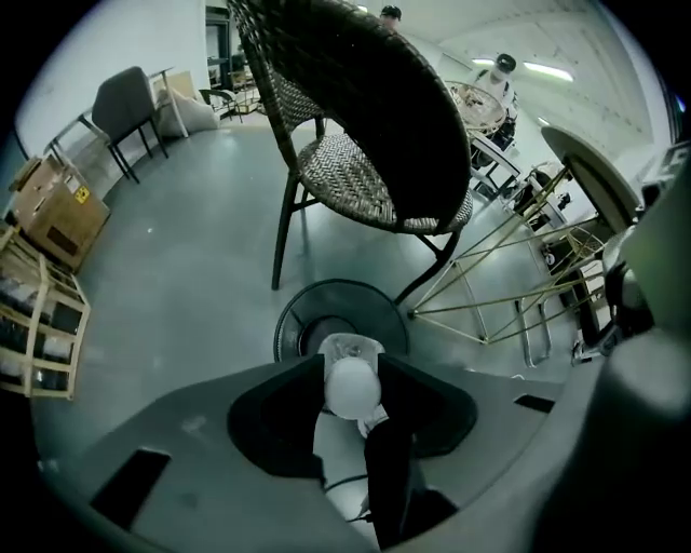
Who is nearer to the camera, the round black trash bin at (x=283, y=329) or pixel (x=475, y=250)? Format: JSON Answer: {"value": "round black trash bin at (x=283, y=329)"}
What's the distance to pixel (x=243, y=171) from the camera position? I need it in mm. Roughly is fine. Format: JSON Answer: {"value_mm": 769}
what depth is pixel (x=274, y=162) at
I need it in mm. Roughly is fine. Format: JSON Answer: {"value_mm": 848}
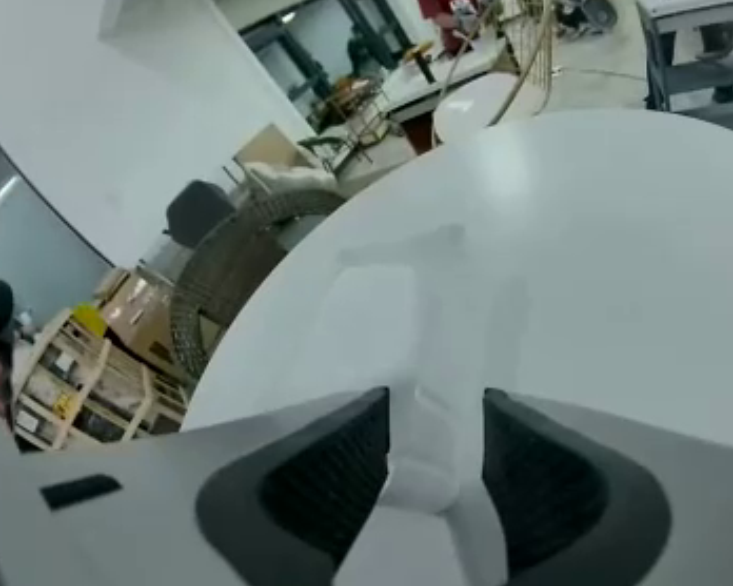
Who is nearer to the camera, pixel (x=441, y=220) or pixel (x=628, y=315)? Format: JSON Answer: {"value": "pixel (x=628, y=315)"}
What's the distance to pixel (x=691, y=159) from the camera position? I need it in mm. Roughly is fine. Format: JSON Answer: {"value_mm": 114}
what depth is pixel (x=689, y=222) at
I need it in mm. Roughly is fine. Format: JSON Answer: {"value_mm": 104}
